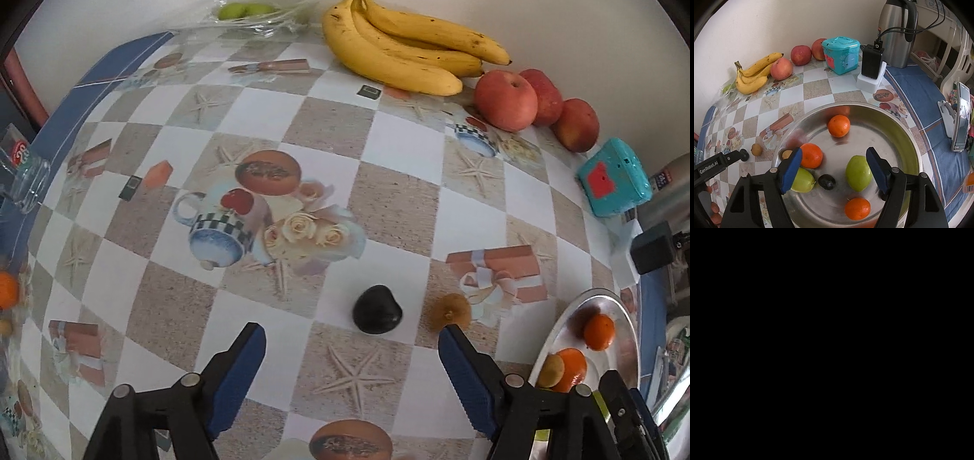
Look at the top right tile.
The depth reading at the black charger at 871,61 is 172 mm.
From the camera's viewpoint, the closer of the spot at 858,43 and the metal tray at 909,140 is the metal tray at 909,140.
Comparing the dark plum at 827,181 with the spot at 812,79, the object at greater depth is the spot at 812,79.
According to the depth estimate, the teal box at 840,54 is 211 mm from the camera.
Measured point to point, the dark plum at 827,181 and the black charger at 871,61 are 216 mm apart.
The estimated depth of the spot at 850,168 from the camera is 132 mm.
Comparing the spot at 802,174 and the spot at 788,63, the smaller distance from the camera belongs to the spot at 802,174.
